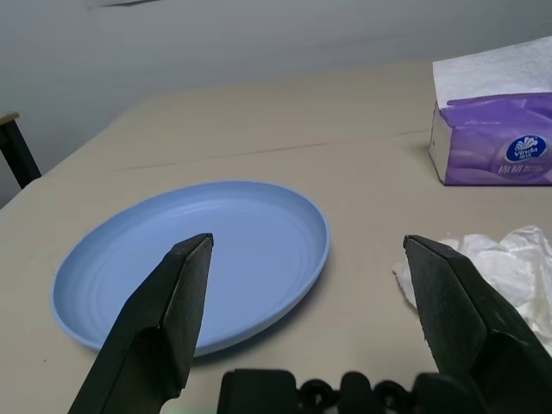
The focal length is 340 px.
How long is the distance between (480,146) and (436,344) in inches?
9.84

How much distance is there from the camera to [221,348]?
0.173 m

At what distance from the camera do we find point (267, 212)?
0.286 metres

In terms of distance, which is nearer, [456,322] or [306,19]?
[456,322]

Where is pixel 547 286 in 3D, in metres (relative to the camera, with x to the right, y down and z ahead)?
(0.121, 0.034, 0.150)

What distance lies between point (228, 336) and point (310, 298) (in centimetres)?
6.3

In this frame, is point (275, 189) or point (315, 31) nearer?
point (275, 189)

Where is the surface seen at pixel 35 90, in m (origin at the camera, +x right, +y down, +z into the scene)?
(-0.921, -0.461, 1.266)

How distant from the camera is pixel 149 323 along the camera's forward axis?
0.073m

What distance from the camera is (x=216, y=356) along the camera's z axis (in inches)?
7.21

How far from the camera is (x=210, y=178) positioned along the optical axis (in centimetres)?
39.2

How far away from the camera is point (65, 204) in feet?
1.226

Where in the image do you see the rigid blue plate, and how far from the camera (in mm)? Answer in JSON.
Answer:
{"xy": [250, 259], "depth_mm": 243}

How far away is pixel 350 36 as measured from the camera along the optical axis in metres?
1.241

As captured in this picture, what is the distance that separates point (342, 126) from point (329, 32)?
0.899m

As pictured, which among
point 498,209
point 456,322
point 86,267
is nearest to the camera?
point 456,322

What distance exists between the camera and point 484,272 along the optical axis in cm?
15.9

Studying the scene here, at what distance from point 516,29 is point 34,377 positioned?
5.584ft
